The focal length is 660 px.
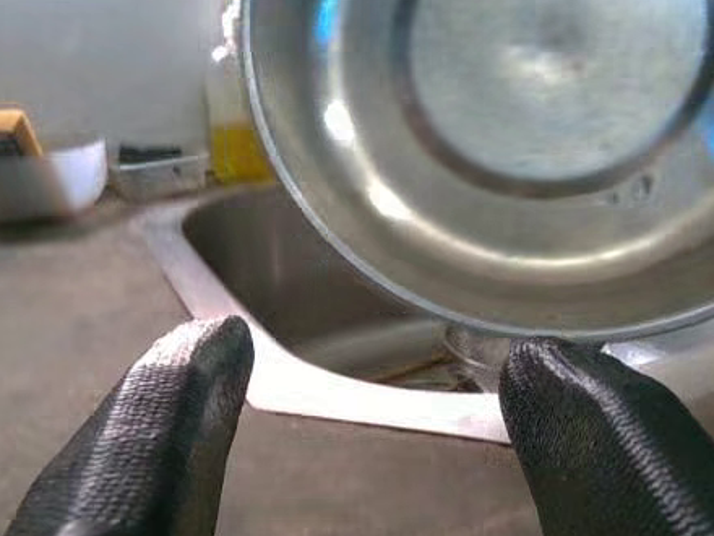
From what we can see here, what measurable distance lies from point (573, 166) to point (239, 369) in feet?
0.541

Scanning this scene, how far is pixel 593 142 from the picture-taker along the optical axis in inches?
8.81

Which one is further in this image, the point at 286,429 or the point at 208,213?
the point at 208,213

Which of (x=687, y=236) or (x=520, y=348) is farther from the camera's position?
(x=687, y=236)

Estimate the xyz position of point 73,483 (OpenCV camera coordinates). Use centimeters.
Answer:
(-2.7, 2.0, 6.0)

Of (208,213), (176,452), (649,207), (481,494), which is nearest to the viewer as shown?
(176,452)

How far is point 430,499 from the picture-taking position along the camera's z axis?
190 millimetres

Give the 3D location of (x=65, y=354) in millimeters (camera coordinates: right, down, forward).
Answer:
(-131, 39, 291)

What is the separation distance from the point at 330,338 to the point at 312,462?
1.582 feet

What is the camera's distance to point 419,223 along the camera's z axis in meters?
0.228

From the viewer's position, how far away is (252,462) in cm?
21.0

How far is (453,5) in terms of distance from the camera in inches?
9.03

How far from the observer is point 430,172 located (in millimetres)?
232

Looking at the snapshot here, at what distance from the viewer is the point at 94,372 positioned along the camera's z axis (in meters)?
0.272

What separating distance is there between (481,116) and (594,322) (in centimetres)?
8.2

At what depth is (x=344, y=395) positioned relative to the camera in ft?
0.792

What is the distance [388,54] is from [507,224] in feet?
0.238

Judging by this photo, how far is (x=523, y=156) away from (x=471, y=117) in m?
0.022

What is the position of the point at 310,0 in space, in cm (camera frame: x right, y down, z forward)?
(-1.6, -9.0, 22.4)

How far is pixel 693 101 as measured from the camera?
0.216 m

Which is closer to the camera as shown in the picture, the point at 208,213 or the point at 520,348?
the point at 520,348

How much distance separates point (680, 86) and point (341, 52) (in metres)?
0.112

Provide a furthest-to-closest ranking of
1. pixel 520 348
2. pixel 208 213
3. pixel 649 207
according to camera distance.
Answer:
pixel 208 213
pixel 649 207
pixel 520 348
